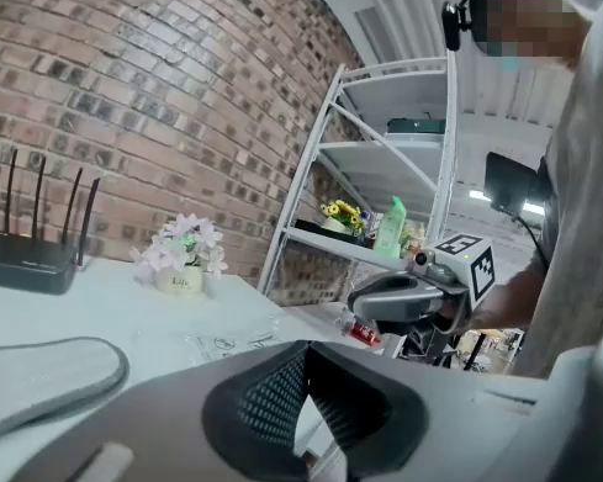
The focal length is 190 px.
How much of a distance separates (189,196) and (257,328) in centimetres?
46.8

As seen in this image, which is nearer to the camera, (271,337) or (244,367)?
(244,367)

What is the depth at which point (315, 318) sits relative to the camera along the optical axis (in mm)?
998

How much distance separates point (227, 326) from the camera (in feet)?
1.214

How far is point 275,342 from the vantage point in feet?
1.226

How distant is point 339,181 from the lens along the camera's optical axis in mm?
1121

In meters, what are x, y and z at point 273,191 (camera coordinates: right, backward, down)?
(-0.125, -0.805, -0.219)

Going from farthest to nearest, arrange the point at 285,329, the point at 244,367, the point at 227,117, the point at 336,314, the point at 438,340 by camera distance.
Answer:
the point at 336,314, the point at 227,117, the point at 285,329, the point at 438,340, the point at 244,367

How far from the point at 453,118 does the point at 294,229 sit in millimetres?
731

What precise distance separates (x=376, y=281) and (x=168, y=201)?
0.614 metres

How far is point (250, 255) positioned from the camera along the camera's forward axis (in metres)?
0.802

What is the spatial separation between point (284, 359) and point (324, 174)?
41.52 inches

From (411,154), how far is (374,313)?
685 millimetres

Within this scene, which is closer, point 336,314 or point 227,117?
point 227,117

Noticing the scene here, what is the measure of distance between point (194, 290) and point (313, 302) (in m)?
0.969

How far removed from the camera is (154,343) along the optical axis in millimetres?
229

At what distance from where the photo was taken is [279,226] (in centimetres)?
81.8

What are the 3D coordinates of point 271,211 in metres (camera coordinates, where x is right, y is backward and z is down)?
(-0.134, -0.828, -0.134)

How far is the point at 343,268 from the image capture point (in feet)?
4.848

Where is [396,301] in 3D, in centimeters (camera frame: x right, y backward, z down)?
(9.9, -17.4, 6.2)

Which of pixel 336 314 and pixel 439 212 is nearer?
pixel 439 212

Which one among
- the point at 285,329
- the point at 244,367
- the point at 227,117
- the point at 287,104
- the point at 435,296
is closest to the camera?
the point at 244,367

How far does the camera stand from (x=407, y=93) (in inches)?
28.69
